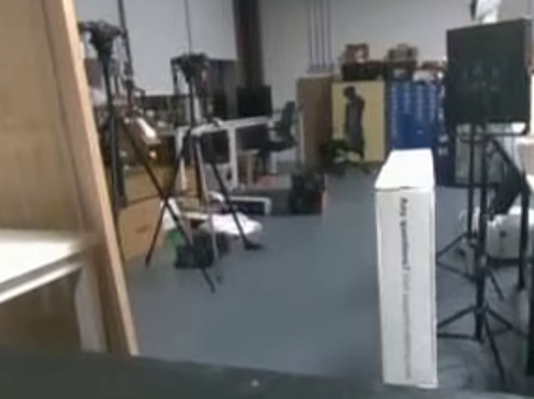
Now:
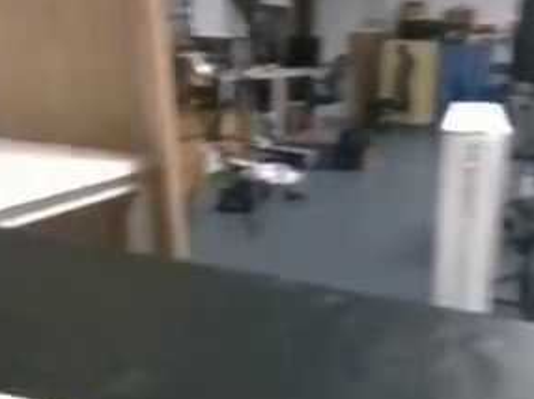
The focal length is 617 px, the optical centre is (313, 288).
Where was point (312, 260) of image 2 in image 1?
[275, 310]
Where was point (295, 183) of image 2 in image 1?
[254, 233]
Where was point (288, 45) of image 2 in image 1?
[237, 96]
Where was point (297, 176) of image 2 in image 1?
[255, 225]
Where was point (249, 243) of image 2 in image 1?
[210, 298]
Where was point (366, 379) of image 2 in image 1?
out of view
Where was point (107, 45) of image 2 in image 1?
[43, 126]
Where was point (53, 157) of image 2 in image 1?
out of view
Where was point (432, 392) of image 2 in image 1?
out of view
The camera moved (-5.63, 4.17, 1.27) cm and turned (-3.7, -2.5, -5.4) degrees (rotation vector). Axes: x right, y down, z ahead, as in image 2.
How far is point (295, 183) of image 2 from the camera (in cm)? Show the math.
In image 1: (254, 233)
Lens distortion: small
Corrected for the turn = (254, 233) rotated by (3.7, 2.5, 5.4) degrees = (288, 189)
Disparity in x = 288 - 295 = -7 px, too small to triangulate
Depth by eye ~ 469.2 cm
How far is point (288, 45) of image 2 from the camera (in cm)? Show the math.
In image 1: (237, 96)
Lens distortion: small
Corrected for the turn = (237, 96) rotated by (3.7, 2.5, 5.4) degrees = (283, 47)
Disparity in x = 283 - 288 = -5 px, too small to triangulate
Depth by eye ~ 672.2 cm
